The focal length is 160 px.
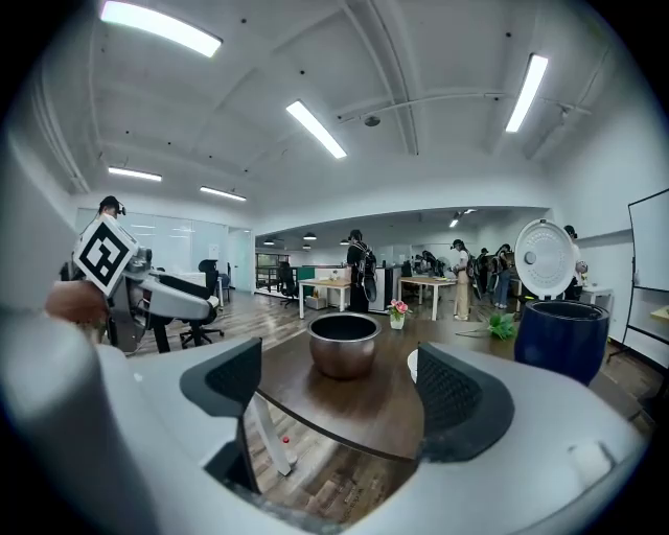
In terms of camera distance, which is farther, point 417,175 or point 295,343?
point 417,175

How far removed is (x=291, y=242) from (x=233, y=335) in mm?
4075

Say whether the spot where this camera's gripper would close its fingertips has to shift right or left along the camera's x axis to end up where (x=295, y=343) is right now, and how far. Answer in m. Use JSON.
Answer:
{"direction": "left", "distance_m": 0.167}

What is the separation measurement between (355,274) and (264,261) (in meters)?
4.27

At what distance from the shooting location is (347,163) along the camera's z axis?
337.2cm

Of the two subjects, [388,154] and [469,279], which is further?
[388,154]

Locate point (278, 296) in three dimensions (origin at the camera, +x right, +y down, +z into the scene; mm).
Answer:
(-1841, 960, 4746)

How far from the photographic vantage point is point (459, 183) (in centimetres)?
230.6

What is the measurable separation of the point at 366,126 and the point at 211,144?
326.5cm

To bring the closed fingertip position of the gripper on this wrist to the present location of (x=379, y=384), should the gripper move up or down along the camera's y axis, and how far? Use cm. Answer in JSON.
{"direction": "down", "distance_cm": 27.0}

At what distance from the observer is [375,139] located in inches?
100.11

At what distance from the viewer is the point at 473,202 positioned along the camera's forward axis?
2.21m

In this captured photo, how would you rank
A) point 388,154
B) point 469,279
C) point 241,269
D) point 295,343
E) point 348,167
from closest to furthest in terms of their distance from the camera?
point 295,343 → point 469,279 → point 388,154 → point 348,167 → point 241,269

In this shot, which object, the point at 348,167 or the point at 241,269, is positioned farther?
the point at 241,269

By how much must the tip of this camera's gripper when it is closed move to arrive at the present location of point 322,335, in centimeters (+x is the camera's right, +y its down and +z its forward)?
(-4.5, 19.8, 42.9)

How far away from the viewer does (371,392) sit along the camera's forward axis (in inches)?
13.13

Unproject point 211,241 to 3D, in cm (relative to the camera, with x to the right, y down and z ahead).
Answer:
(-376.7, -71.8, 398.7)

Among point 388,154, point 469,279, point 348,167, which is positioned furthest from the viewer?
point 348,167

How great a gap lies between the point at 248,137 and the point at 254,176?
1574 mm

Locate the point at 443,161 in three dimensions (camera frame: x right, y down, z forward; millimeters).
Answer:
(2077, -2037, 2397)

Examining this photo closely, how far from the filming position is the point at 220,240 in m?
4.23

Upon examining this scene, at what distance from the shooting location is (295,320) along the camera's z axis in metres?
2.85

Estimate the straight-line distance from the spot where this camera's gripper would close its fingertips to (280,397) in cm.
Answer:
36.7

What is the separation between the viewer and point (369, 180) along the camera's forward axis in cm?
317.9

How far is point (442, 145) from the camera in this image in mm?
2297

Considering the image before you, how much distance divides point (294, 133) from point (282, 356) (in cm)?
358.1

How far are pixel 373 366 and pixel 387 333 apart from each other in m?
0.27
